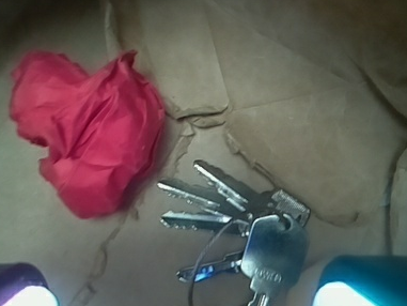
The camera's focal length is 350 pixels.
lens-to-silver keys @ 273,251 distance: 13.8cm
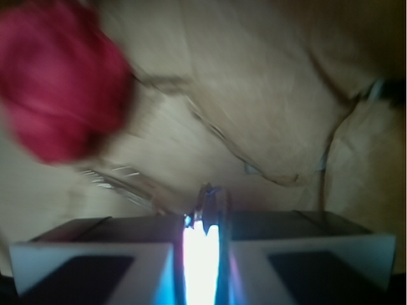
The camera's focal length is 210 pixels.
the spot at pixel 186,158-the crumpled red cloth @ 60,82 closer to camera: the crumpled red cloth @ 60,82
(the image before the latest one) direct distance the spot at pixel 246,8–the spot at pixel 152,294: 12.6cm
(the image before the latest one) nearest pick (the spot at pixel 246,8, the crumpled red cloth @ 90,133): the crumpled red cloth @ 90,133
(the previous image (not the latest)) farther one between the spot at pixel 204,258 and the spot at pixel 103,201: the spot at pixel 204,258
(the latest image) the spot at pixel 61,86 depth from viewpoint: 6.1cm
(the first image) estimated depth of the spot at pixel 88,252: 13.1cm
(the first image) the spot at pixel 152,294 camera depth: 13.2cm
